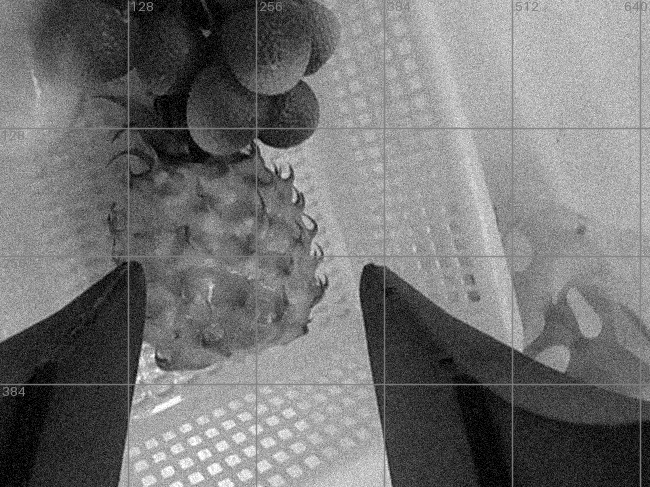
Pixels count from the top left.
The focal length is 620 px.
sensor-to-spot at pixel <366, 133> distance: 0.388m
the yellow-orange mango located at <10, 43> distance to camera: 0.266m
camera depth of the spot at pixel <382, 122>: 0.377m
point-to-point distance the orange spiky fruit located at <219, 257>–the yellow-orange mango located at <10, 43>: 0.138m
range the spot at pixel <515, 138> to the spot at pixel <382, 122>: 0.174m
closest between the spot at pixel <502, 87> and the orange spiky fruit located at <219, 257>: The orange spiky fruit located at <219, 257>
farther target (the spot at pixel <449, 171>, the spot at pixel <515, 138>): The spot at pixel <515, 138>
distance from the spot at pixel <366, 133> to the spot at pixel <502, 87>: 0.170m
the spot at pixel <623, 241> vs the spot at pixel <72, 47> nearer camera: The spot at pixel <72, 47>
